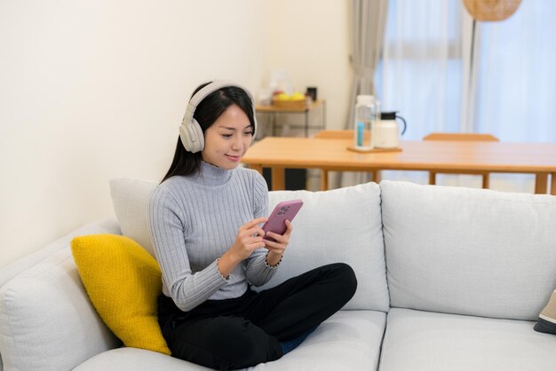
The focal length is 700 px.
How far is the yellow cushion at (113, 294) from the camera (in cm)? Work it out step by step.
Edge pixels: (106, 234), (146, 350)
Real size ~ 32.3 cm
Apparent size = sqrt((146 - 106)**2 + (350 - 234)**2) = 123 px
Distance = focal length * real size / apparent size = 700 * 32.3 / 123 = 183.8 cm
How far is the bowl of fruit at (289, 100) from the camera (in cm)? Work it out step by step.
Edge pixels: (271, 101), (307, 101)
Real size ~ 25.5 cm
Apparent size = 307 - 271 = 36 px
Distance = focal length * real size / apparent size = 700 * 25.5 / 36 = 495.8 cm
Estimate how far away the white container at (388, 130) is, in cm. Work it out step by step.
Edge pixels: (390, 111), (390, 148)
Real size ~ 19.0 cm
Apparent size = 148 - 111 = 37 px
Distance = focal length * real size / apparent size = 700 * 19.0 / 37 = 359.5 cm
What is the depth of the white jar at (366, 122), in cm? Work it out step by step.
Edge pixels: (366, 94), (364, 150)
Real size ~ 28.9 cm
Apparent size = sqrt((366 - 364)**2 + (150 - 94)**2) = 56 px
Distance = focal length * real size / apparent size = 700 * 28.9 / 56 = 361.2 cm
